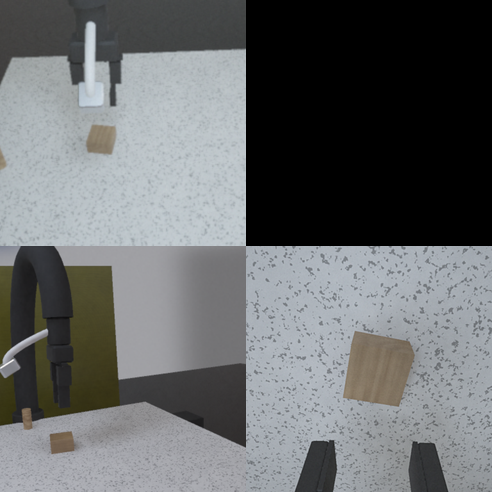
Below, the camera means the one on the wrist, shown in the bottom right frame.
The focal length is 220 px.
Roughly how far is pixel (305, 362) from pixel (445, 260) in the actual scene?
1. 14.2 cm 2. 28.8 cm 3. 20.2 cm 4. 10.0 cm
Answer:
1
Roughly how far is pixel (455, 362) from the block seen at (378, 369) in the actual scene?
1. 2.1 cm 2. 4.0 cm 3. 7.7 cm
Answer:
3
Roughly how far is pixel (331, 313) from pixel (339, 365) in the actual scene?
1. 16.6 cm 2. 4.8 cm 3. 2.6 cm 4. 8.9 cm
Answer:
2
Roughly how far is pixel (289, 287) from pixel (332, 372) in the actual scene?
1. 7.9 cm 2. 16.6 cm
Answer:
1
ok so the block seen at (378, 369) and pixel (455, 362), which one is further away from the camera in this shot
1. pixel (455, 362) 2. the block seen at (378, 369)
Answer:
1
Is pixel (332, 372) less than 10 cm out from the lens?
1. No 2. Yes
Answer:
1
